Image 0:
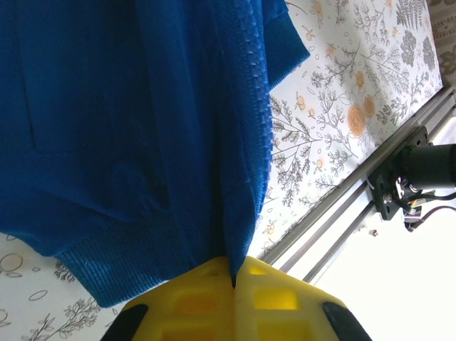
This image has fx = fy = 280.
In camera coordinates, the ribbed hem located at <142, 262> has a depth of 5.4 in.
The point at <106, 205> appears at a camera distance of 5.1 in.
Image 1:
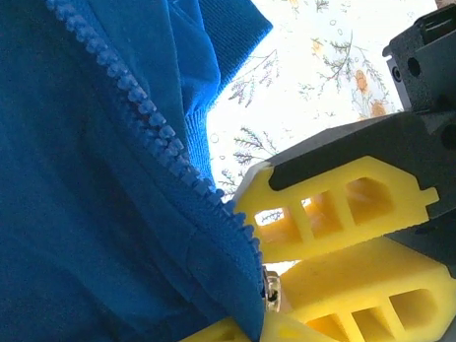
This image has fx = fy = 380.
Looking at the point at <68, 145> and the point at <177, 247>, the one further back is the point at <68, 145>.
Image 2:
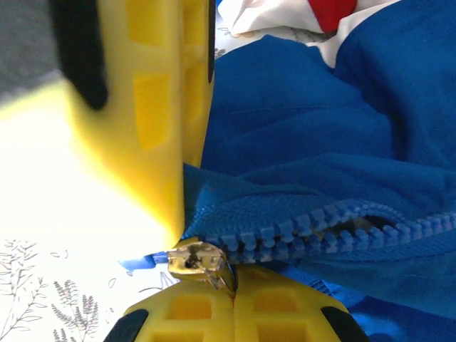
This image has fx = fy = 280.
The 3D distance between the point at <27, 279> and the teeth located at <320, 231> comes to 5.9 in.
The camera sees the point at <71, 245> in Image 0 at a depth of 5.0 in.
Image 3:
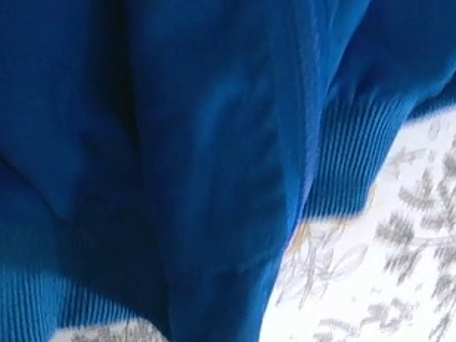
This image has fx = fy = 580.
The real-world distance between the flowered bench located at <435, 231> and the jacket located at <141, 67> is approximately 7.7 in.
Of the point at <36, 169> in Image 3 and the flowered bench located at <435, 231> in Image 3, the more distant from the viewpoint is the flowered bench located at <435, 231> in Image 3.
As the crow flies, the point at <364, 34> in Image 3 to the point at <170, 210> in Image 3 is 3.3 in.
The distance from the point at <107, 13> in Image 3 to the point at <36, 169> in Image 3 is 1.4 in.
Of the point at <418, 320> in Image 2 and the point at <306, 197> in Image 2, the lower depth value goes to the point at <306, 197> in Image 2.
